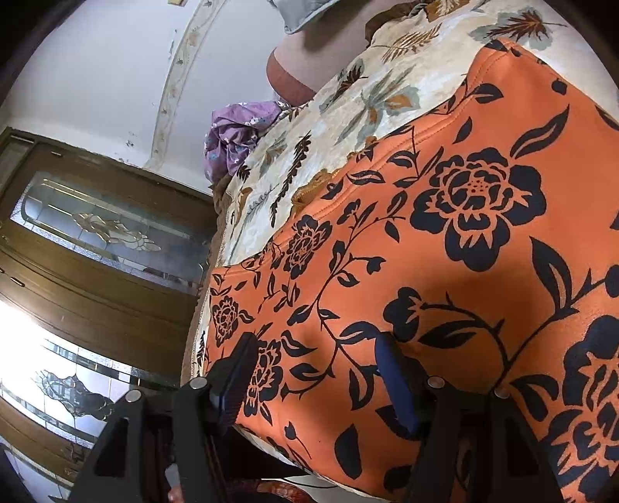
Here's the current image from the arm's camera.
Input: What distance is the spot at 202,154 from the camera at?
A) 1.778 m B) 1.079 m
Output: B
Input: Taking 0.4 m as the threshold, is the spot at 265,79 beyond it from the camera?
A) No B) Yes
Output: B
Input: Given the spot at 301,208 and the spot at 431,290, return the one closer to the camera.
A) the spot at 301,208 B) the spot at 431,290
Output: B
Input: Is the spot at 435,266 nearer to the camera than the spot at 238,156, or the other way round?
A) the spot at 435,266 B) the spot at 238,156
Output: A
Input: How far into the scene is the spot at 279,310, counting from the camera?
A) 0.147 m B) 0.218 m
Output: B
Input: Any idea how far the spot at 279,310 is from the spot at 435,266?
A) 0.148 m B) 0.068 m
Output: A
